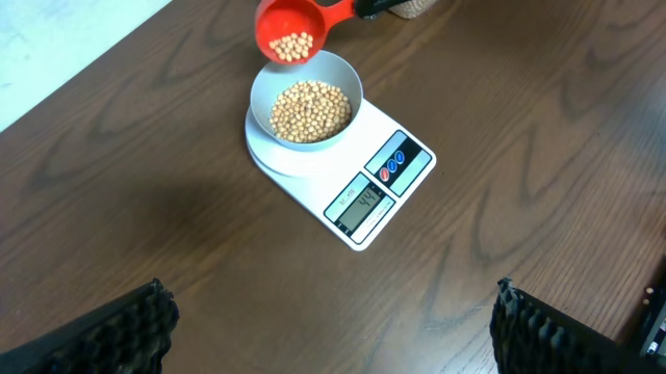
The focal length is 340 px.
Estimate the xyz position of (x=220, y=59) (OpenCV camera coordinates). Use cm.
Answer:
(-16.5, -18.4, 48.4)

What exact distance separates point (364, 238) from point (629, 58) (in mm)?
461

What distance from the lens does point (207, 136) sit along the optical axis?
1.457 feet

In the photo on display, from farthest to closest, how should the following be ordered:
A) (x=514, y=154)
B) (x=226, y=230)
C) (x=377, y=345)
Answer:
(x=514, y=154) → (x=226, y=230) → (x=377, y=345)

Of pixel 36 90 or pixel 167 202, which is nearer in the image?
pixel 167 202

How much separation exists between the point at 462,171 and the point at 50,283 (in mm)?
506

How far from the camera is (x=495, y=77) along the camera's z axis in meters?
0.466

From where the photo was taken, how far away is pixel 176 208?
16.23 inches

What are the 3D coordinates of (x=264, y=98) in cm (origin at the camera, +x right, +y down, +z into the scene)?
(-8.1, -10.3, 39.1)

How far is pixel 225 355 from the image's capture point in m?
0.358

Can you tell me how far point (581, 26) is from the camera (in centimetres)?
49.4

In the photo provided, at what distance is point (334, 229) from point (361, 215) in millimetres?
35

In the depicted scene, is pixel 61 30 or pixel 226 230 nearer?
pixel 226 230

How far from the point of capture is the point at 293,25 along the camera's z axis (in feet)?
1.041

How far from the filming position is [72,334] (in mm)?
67

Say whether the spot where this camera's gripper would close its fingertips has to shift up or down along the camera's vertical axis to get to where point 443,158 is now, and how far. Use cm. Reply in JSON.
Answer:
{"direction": "up", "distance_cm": 7.0}

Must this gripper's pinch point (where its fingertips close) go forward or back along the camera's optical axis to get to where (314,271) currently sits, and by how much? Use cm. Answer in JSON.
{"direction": "forward", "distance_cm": 29.0}

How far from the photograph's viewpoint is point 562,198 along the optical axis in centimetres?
40.8

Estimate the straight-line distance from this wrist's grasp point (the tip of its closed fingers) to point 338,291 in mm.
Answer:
294

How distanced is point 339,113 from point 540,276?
29.4 cm

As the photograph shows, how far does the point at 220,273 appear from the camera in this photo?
1.265 feet

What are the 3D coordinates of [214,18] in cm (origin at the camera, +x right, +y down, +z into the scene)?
(-18.2, -25.7, 51.0)

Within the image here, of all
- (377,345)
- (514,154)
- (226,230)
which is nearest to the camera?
(377,345)

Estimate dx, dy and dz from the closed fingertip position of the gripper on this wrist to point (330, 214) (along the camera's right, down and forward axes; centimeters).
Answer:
(-0.4, -0.3, 29.0)

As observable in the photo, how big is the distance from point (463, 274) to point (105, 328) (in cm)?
37.3

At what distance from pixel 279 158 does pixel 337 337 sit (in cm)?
20.7
